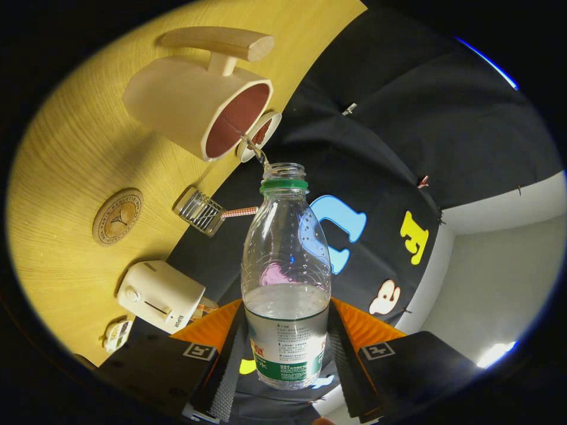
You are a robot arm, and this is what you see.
- Compute the depth of the surface at (224, 297) in camera coordinates. (Unit: cm) Tell me briefly.
- Roughly 60.8 centimetres.
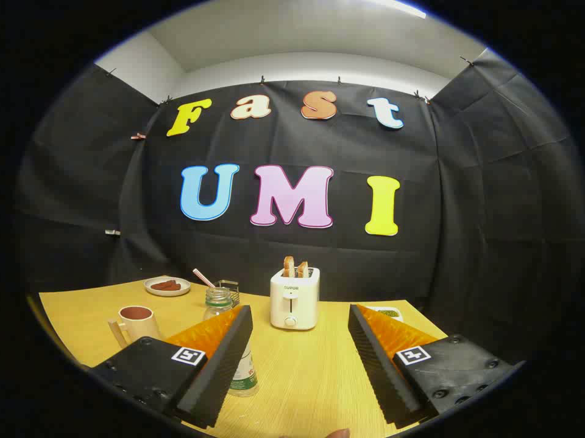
- Compute the depth of the surface at (303, 176) in camera coordinates. (Unit: cm) Tell me briefly.
- Roughly 85.4 centimetres.
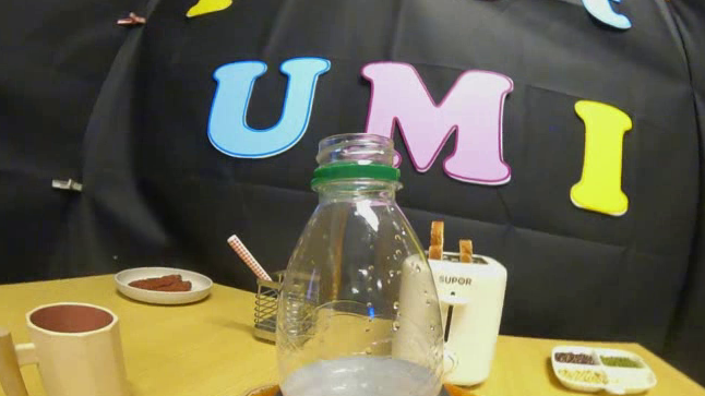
- Compute the depth of the surface at (488, 199) in camera coordinates. (Unit: cm) Tell me briefly.
- Roughly 69.3 centimetres.
